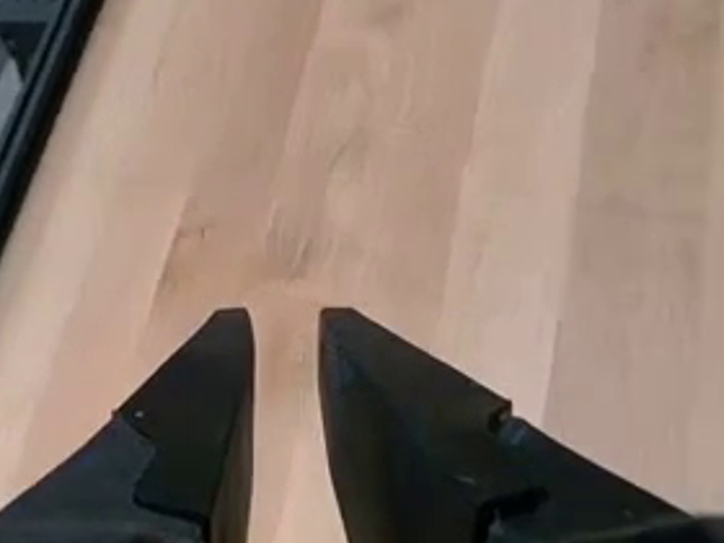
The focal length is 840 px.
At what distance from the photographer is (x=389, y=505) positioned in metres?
0.083

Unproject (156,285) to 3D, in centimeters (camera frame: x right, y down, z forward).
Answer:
(-10.4, 0.7, 41.5)

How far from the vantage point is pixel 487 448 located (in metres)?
0.072

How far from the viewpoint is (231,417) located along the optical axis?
75mm

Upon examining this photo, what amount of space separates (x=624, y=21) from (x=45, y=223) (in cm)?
31.4

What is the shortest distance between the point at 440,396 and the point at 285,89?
14.78 inches

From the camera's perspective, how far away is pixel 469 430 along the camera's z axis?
7.5 centimetres

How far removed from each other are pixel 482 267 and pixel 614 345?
0.059 metres

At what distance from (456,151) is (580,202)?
60 millimetres

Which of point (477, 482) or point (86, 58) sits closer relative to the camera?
point (477, 482)

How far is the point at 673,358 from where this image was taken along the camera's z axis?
0.332 m

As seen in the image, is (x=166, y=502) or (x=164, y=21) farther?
(x=164, y=21)

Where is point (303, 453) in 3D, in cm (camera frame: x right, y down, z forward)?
(-2.6, 7.6, 35.8)

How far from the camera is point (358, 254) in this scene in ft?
1.270

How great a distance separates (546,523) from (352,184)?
0.347m

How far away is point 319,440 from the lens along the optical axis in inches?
14.09

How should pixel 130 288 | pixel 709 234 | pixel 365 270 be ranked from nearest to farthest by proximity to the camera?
pixel 709 234, pixel 365 270, pixel 130 288

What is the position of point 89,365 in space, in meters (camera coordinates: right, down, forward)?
(-0.137, 0.048, 0.408)

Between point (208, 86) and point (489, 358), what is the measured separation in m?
0.219

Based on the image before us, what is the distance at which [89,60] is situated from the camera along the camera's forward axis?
1.633 ft

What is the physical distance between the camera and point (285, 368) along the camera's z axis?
37.6 cm

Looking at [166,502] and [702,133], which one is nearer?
[166,502]

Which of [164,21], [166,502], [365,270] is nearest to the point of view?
[166,502]
